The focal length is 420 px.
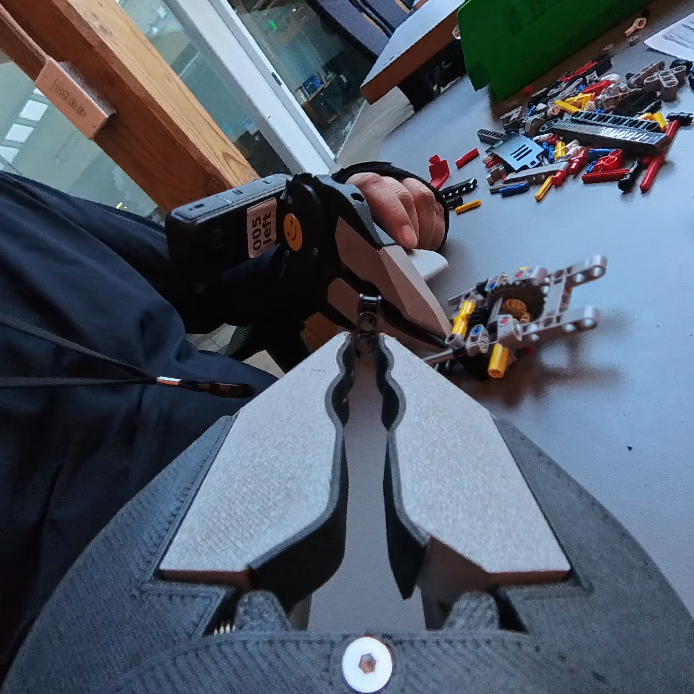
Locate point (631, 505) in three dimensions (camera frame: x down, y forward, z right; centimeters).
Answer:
(5.3, 12.9, 9.4)

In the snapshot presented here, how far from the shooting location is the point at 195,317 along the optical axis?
503 millimetres

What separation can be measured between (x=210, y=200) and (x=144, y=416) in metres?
0.166

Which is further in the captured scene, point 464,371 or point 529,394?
point 464,371

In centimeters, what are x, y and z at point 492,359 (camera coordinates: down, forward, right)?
(0.8, 19.3, 6.9)

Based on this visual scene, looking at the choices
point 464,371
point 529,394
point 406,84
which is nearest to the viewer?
point 529,394

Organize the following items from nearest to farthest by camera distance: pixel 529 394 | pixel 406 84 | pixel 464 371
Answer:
pixel 529 394, pixel 464 371, pixel 406 84

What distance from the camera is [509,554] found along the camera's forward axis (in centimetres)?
6.3

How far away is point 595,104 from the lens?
323mm

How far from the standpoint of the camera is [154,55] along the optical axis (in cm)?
98.9

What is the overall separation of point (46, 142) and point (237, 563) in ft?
14.368

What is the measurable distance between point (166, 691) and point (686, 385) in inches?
6.99

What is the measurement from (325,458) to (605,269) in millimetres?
166

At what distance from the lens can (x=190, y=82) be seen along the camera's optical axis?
4.299 metres

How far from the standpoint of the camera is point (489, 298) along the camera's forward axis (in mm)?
222

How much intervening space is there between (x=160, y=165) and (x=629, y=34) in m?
0.888

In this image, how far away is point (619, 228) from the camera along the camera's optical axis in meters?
0.227

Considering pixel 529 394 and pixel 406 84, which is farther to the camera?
pixel 406 84

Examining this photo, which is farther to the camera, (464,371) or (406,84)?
(406,84)

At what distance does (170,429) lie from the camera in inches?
12.91

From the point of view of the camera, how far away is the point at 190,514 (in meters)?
0.072

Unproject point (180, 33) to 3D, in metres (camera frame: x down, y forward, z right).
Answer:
(-2.863, 4.200, -1.529)

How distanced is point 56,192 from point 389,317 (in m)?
0.349
